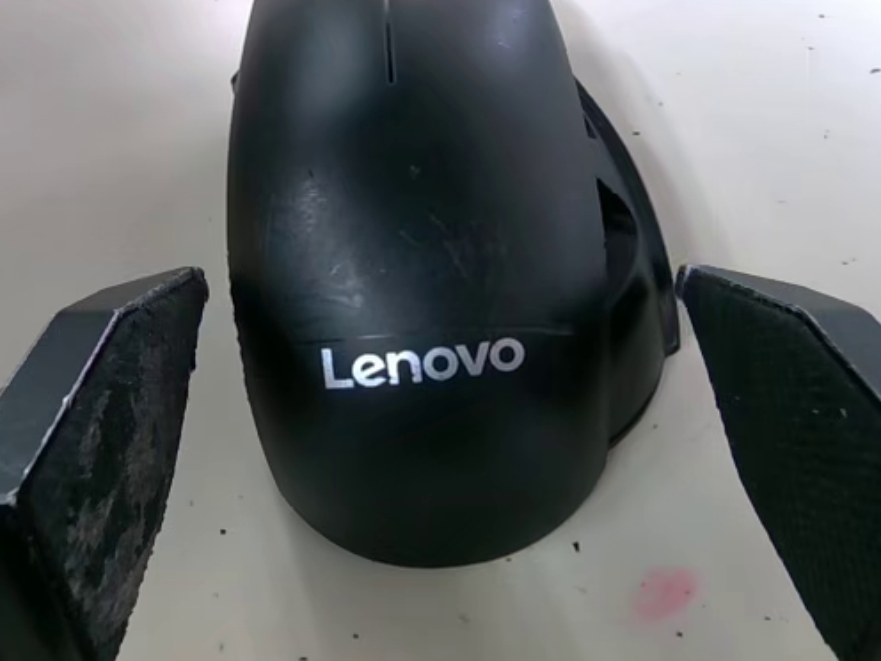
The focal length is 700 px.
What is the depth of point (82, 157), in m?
0.157
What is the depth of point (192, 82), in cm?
16.5
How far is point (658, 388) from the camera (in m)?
0.106
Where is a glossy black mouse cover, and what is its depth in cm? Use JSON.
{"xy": [452, 272], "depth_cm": 9.3}
